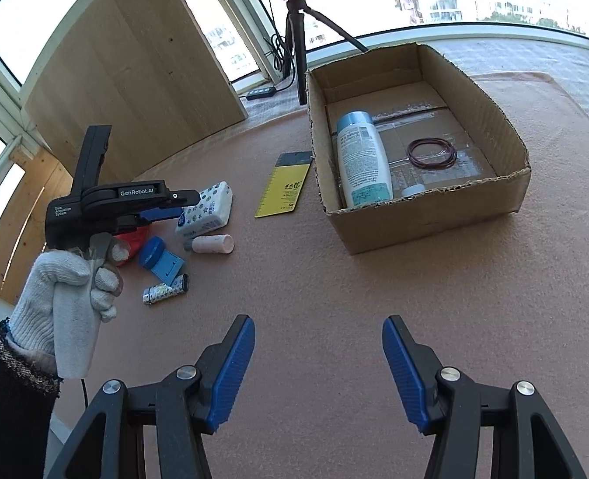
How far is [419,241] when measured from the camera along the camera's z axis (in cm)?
21.0

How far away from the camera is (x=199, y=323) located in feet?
0.870

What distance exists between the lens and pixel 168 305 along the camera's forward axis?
0.300 m

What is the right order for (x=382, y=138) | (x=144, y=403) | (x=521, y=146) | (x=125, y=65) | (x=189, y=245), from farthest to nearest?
(x=125, y=65) > (x=189, y=245) > (x=382, y=138) > (x=521, y=146) > (x=144, y=403)

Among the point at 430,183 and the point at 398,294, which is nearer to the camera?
the point at 398,294

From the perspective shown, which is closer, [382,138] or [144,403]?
[144,403]

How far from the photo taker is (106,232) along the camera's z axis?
0.682ft

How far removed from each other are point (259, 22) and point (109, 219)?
437 millimetres

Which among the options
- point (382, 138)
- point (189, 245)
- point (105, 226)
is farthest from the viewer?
point (189, 245)

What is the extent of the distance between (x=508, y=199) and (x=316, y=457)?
24.6 cm

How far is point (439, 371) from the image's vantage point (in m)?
0.067

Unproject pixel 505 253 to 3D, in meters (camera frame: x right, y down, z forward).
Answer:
(0.170, 0.009, 0.170)

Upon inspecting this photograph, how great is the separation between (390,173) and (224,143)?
0.991 ft

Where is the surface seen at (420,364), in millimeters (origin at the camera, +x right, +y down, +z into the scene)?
(40, 40, 73)

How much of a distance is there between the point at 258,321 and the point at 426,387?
0.629 ft

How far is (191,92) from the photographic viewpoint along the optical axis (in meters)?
0.412

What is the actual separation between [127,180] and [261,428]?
2.069ft

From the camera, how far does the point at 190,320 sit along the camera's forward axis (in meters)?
0.273

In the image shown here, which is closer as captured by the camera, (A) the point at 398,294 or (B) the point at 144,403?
(B) the point at 144,403

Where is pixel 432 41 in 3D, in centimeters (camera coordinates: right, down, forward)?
(26.3, -40.5, 38.1)

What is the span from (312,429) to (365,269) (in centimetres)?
13.9

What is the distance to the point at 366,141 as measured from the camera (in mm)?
245

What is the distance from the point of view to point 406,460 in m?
0.129
